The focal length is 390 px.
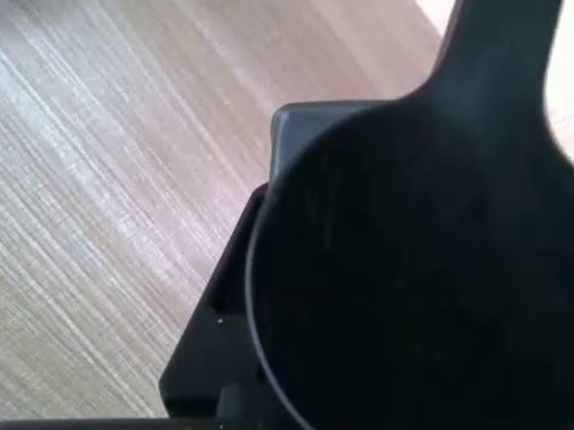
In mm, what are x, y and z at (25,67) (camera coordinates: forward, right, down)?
(252, -163, -93)

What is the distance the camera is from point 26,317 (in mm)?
228

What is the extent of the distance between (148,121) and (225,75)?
0.226ft

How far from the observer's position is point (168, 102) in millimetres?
280

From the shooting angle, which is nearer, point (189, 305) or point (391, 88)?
point (189, 305)

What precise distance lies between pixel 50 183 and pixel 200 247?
0.098m

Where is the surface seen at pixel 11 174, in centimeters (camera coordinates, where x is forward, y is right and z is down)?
(23.9, -16.2, -2.4)

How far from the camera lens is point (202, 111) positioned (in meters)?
0.288

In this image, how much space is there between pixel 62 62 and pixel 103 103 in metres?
0.035

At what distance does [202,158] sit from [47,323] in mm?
138

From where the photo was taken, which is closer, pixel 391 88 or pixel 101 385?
pixel 101 385

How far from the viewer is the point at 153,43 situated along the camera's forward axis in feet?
0.933

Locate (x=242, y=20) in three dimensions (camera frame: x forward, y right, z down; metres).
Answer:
(0.314, -0.035, -0.156)

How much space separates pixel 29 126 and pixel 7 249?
7.6 cm

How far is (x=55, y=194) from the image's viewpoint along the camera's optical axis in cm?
24.5

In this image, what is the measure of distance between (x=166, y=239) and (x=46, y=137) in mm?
96

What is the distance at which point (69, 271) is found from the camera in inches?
9.43

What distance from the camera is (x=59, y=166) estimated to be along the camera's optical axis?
248 millimetres

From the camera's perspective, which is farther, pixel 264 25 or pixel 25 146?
pixel 264 25

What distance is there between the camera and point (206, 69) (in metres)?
0.295

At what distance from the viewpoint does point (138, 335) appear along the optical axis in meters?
0.245
